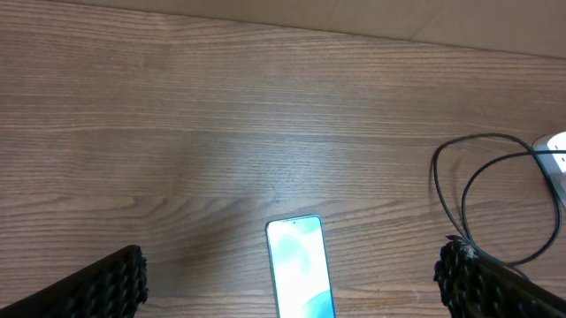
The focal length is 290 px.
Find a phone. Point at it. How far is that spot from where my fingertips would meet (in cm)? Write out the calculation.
Where the fingertips would meet: pixel (280, 261), depth ≈ 9.5 cm
Phone: pixel (295, 237), depth ≈ 38.6 cm
Ahead = object depth − fingertip depth = 38.6 − 9.5 = 29.1 cm
Right of the fingertips ≈ 1.7 cm
Down from the fingertips ≈ 7.0 cm
Total distance = √(ahead² + right² + down²) = √(29.1² + 1.7² + 7.0²) = 30.0 cm
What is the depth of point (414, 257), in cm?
42.1
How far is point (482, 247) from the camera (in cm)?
44.4
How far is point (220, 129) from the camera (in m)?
0.39
